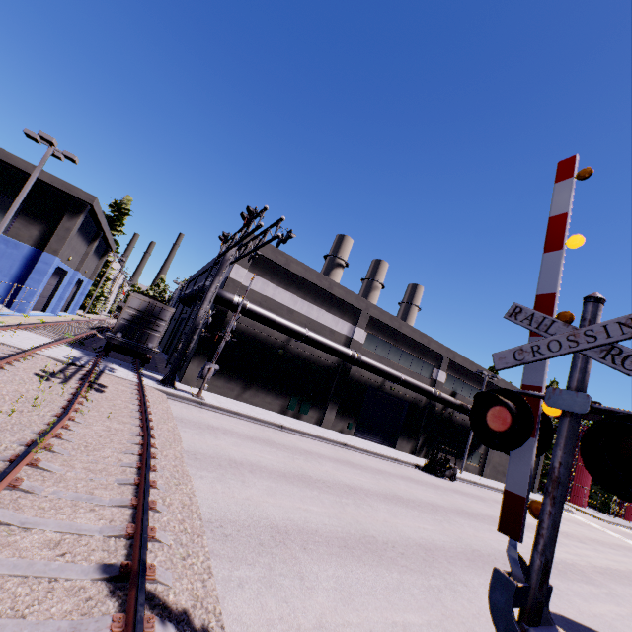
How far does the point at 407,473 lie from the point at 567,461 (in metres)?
19.6

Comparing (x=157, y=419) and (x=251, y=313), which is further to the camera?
(x=251, y=313)

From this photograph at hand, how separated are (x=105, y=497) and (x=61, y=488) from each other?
69cm

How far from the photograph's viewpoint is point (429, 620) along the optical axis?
5.90 m

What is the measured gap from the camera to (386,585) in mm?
6547

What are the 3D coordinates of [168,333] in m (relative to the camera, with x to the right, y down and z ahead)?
(-19.65, 2.30, 42.06)

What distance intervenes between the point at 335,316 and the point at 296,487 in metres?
16.4

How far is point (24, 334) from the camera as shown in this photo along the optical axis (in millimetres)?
16406

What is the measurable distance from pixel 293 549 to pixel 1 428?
22.3ft

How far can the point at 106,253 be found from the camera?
143 ft

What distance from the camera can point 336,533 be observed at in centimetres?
800

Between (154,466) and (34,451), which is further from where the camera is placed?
(154,466)

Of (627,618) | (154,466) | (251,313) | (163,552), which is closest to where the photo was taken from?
(163,552)

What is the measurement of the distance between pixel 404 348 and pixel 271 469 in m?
20.7

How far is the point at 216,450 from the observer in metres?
10.8

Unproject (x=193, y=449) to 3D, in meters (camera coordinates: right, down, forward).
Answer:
(-3.89, 4.24, 10.01)

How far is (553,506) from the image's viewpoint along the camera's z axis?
326 cm

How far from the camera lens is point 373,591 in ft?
20.2

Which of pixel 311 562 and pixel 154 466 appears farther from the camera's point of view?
pixel 154 466

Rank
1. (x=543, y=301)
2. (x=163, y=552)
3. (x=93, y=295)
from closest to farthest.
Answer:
(x=543, y=301)
(x=163, y=552)
(x=93, y=295)

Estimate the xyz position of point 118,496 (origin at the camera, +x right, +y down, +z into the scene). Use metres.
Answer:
(-3.63, 3.30, 5.79)

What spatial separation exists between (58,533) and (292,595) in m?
3.63

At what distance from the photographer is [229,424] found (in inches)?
603
